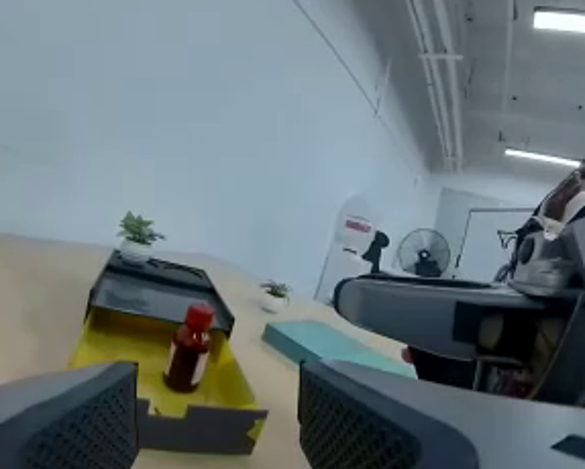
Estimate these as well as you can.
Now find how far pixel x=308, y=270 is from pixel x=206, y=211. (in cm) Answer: 118.9 cm
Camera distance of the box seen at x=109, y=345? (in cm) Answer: 35.6 cm
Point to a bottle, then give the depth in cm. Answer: x=186, y=349, 32.6 cm
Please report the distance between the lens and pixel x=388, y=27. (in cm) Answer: 261.5 cm
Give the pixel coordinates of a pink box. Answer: can't see any pink box
